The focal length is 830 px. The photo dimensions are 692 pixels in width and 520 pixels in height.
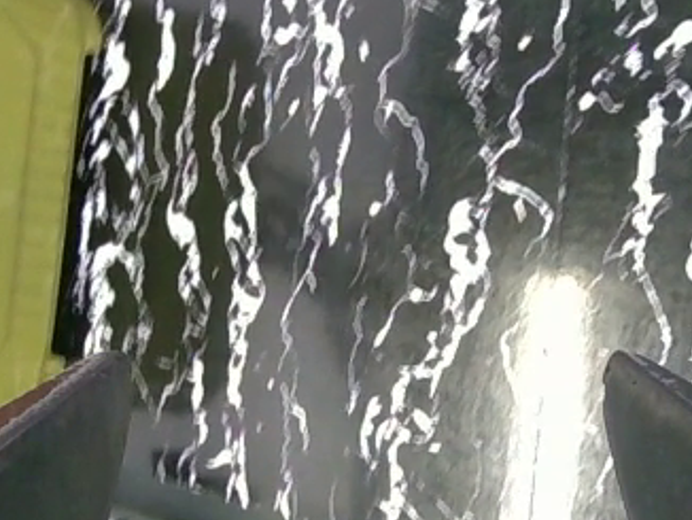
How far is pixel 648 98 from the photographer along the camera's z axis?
0.40 m

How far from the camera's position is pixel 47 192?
599mm

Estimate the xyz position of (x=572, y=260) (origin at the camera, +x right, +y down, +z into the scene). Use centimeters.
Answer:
(11.6, 0.0, 42.3)

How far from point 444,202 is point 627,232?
0.340 ft

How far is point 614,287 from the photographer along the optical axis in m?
0.41

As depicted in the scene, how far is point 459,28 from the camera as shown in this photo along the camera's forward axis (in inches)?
18.24

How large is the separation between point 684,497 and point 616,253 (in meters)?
0.32

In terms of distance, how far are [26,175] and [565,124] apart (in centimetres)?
36.6

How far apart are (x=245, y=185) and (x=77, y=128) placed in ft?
0.58

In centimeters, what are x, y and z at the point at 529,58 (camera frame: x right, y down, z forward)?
(9.8, -10.7, 44.0)

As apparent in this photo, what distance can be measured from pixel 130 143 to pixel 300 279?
0.18 metres

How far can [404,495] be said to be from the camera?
47.5 centimetres

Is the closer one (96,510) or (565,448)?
(96,510)

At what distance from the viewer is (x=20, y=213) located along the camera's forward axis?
1.899 feet

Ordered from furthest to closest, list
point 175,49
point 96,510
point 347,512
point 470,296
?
point 175,49 > point 347,512 > point 470,296 > point 96,510

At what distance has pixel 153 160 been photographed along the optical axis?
0.60m

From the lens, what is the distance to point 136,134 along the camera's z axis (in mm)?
608

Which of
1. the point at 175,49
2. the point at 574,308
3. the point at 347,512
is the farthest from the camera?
the point at 175,49

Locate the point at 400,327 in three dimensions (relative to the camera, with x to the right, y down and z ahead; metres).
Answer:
(0.031, 0.039, 0.480)

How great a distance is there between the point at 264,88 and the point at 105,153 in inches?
6.14

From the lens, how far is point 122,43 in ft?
2.03

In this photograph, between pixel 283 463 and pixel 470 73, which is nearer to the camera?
pixel 470 73

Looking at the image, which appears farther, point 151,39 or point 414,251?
point 151,39
